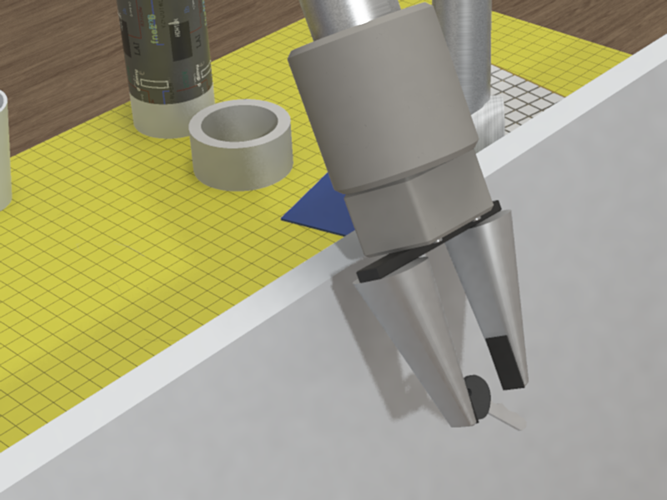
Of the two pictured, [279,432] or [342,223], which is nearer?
[279,432]

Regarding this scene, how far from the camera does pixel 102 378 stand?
1.079 metres

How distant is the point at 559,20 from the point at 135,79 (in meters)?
2.274

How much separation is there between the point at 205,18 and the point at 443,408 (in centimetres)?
80.5

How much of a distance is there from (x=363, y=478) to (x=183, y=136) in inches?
27.70

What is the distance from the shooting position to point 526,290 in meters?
0.833

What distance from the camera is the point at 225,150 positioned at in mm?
1286

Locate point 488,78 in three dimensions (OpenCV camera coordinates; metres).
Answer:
(0.118, -0.131, 1.031)

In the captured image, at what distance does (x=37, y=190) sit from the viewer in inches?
52.26

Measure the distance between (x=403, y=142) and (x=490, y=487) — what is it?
13.87 inches

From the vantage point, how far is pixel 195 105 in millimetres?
1393

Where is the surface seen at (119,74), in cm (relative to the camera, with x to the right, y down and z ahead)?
(-52.6, -43.1, 331.8)

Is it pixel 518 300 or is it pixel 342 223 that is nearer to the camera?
pixel 518 300

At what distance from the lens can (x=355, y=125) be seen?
0.622 m

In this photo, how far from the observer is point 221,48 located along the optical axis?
341.7 centimetres

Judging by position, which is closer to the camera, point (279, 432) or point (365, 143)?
point (365, 143)

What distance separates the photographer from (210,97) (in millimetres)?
1411
